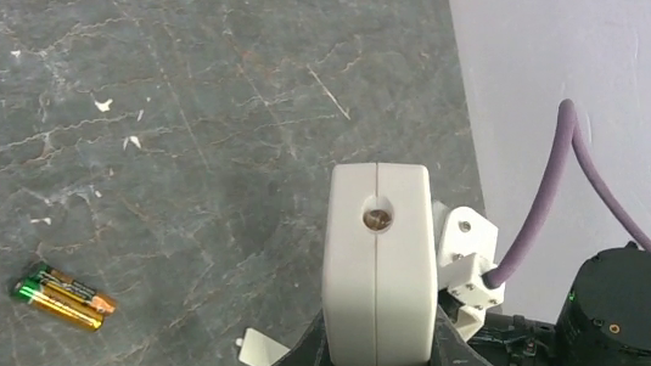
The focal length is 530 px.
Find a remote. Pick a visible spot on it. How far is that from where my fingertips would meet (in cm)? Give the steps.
Where the fingertips would meet: at (382, 315), depth ≈ 14.9 cm
Remote: at (379, 260), depth ≈ 9.6 cm
Forward = object depth − fingertip depth = 9.6 − 14.9 = -5.3 cm
Right of the fingertips ≈ 0.0 cm
Down from the fingertips ≈ -1.7 cm
Straight-line distance = √(forward² + right² + down²) = √((-5.3)² + 0.0² + (-1.7)²) = 5.6 cm
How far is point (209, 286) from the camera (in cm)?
34.2
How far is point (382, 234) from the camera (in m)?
0.098
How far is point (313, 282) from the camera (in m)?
0.432
